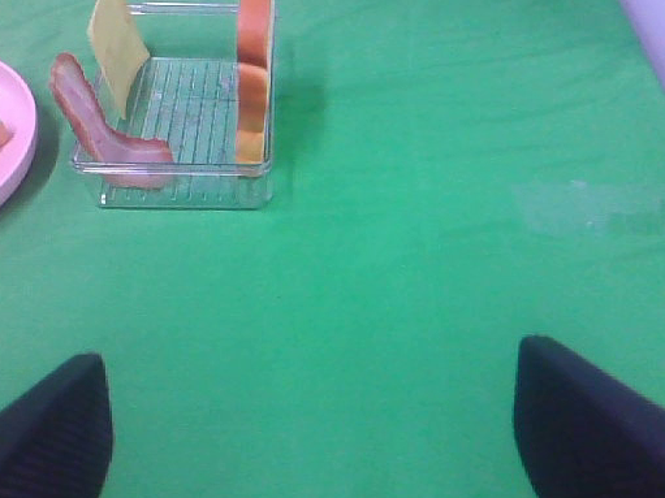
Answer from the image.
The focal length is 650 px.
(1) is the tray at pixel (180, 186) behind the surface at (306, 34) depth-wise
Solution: no
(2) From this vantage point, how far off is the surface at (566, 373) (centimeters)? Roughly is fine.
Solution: About 10 cm.
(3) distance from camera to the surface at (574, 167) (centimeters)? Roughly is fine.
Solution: The camera is 50 cm from the surface at (574, 167).
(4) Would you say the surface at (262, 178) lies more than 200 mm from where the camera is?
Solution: yes
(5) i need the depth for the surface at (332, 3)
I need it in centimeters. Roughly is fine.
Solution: Close to 61 cm.
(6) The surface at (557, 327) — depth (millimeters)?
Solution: Roughly 411 mm from the viewpoint.
